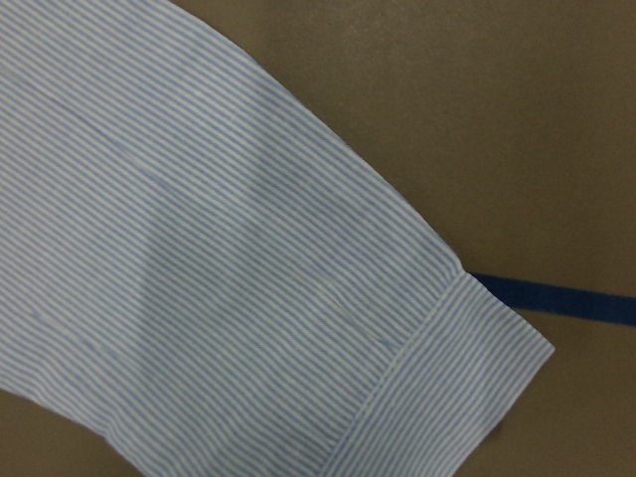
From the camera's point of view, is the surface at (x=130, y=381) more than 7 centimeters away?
yep
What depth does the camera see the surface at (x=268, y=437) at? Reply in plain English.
The surface at (x=268, y=437) is at a depth of 15.8 centimeters.
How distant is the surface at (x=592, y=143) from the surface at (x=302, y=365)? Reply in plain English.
The 3D distance between the surface at (x=302, y=365) and the surface at (x=592, y=143) comes to 12.5 centimeters.
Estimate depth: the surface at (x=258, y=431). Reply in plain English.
In camera coordinates, the surface at (x=258, y=431) has a depth of 15.8 centimeters.
